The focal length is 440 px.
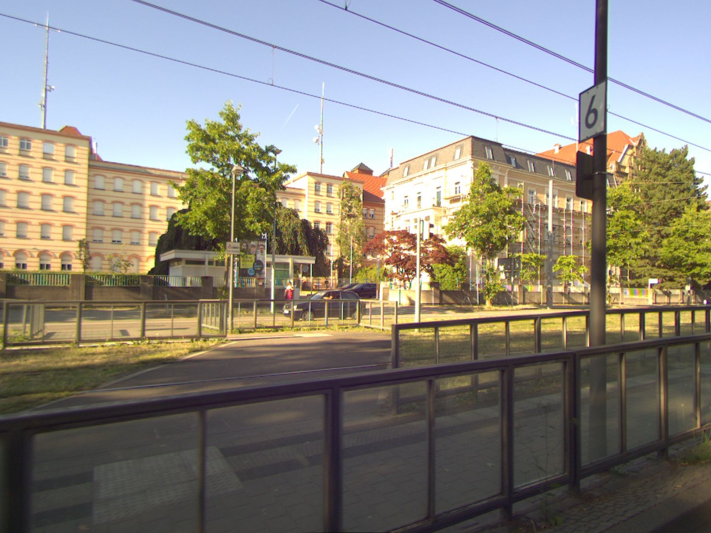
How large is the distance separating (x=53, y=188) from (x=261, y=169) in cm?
5821

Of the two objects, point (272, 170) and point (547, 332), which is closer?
point (547, 332)

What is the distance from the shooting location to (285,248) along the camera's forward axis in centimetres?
3676

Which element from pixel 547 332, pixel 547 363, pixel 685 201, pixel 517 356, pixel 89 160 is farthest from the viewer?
pixel 89 160

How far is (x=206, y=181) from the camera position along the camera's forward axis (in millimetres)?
22620

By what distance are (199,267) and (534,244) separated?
4263 cm

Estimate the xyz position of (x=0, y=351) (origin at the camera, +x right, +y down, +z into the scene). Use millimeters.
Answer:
(-6622, 1526, 8122)

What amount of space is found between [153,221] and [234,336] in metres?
67.9

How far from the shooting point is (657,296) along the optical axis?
5416 centimetres

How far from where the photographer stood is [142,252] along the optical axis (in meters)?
70.2

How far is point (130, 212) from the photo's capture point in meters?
69.7

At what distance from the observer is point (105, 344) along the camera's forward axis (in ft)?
29.0

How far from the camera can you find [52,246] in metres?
63.2

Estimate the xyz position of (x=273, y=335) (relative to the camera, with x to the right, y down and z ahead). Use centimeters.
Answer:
(-207, 167, 1092)

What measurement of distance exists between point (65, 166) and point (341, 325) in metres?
67.8

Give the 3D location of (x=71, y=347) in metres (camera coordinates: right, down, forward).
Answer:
(-5.61, 1.54, 8.60)

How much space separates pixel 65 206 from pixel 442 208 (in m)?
54.6

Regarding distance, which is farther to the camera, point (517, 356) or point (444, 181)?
point (444, 181)

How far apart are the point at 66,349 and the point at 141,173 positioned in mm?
70148

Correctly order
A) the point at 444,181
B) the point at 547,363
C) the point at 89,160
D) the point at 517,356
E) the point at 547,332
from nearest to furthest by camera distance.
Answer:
the point at 547,363 < the point at 517,356 < the point at 547,332 < the point at 444,181 < the point at 89,160

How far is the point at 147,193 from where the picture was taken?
70631 millimetres

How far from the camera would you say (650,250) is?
189ft

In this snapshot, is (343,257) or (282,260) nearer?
(282,260)
